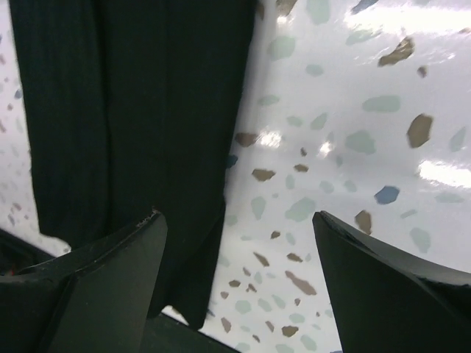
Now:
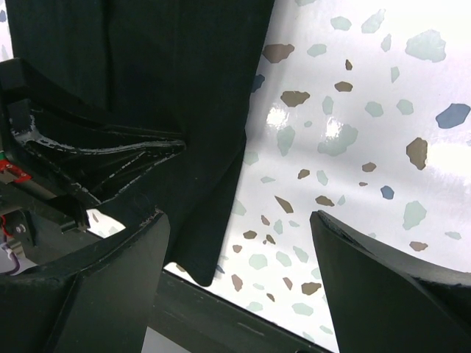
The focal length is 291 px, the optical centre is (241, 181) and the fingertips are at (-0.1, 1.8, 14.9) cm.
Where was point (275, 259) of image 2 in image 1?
[257, 305]
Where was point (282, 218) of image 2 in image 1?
[261, 271]
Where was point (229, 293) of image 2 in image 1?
[219, 335]
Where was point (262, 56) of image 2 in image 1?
[234, 140]
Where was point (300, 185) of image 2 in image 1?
[273, 244]
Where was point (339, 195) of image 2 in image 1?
[306, 253]
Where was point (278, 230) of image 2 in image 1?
[258, 280]
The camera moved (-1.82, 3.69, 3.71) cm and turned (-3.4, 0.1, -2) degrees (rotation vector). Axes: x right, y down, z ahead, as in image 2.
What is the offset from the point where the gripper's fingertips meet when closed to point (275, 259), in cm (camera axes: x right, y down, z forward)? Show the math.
Match in image 1: (257, 305)
Lens distortion: small
With the camera's turn undone = (257, 305) rotated by (3.4, -0.1, 2) degrees = (252, 286)
Shift in y = 286 − 259 = 27 px
Pixels from centre = 286 − 181 = 105 px
Depth = (focal length × move down − pixels from centre × move ahead) ÷ shift = (291 × 3.69 − 105 × 3.71) ÷ 27 = (1073.79 − 389.55) ÷ 27 = 684.24 ÷ 27 = 25.3 cm
Right of the camera = (x − centre x) × depth ÷ focal length = (275 − 241) × 25.3 ÷ 291 = 3.0 cm
Down from the camera = (y − centre y) × depth ÷ focal length = (259 − 181) × 25.3 ÷ 291 = 6.8 cm
From the fingertips = (right, down, depth) − fingertips = (3.0, 6.8, 25.3) − (-0.1, 1.8, 14.9) = (3.1, 5.0, 10.4) cm
Would closing now pinch that exact spot? no
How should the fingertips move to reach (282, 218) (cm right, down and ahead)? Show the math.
Match in image 1: (261, 271)
Lens distortion: small
With the camera's turn undone = (261, 271) rotated by (3.4, -0.1, 2) degrees = (257, 253)
Shift in y = 253 − 218 = 35 px
Pixels from centre = 253 − 181 = 72 px
Depth = (focal length × move down − pixels from centre × move ahead) ÷ shift = (291 × 3.69 − 72 × 3.71) ÷ 35 = (1073.79 − 267.12) ÷ 35 = 806.67 ÷ 35 = 23.0 cm
Right of the camera = (x − centre x) × depth ÷ focal length = (282 − 241) × 23.0 ÷ 291 = 3.2 cm
Down from the camera = (y − centre y) × depth ÷ focal length = (218 − 181) × 23.0 ÷ 291 = 2.9 cm
From the fingertips = (right, down, depth) − fingertips = (3.2, 2.9, 23.0) − (-0.1, 1.8, 14.9) = (3.3, 1.1, 8.1) cm
Would closing now pinch that exact spot? no
